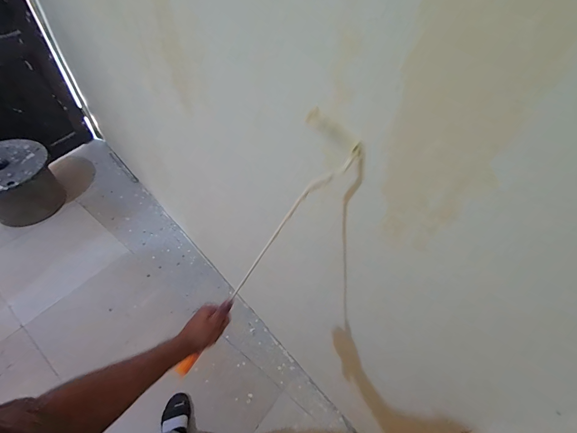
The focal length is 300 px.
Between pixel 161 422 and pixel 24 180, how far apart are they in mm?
1477

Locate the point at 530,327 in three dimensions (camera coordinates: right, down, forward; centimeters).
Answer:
(44.9, 20.5, 55.3)

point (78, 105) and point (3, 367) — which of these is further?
point (78, 105)

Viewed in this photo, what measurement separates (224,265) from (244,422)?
2.719 ft

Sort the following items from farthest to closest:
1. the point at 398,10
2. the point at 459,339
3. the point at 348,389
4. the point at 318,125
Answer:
the point at 348,389 > the point at 459,339 > the point at 318,125 > the point at 398,10

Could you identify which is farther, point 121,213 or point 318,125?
point 121,213

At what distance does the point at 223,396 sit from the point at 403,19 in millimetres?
1469

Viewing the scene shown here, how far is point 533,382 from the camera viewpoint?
0.52 meters

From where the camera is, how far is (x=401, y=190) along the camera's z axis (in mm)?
489

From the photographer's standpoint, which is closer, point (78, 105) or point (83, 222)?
point (83, 222)

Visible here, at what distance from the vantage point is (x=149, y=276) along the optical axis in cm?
171.0

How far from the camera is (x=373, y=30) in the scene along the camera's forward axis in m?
0.39

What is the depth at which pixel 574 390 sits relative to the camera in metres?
0.46

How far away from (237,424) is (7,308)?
1.26 m

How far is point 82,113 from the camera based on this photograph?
7.679 ft

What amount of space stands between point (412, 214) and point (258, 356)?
4.016 feet

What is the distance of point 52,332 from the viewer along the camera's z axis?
1.47 m

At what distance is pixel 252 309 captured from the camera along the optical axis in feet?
5.25

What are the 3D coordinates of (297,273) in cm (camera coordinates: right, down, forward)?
(4.7, 30.7, 159.3)

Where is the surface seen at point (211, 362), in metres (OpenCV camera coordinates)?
(-0.364, 0.686, 1.401)

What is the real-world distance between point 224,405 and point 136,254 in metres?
1.00

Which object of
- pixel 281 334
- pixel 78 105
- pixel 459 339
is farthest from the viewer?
pixel 78 105

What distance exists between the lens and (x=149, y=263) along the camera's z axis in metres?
1.76
